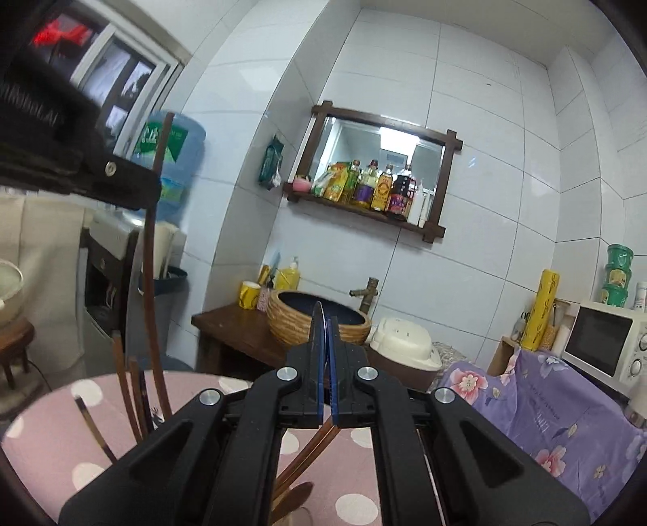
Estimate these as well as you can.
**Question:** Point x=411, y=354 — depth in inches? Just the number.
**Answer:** 24.2

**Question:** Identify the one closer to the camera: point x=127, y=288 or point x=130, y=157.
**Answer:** point x=127, y=288

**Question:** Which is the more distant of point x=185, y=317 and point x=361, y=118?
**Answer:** point x=361, y=118

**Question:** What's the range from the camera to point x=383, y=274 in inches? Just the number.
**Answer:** 44.1

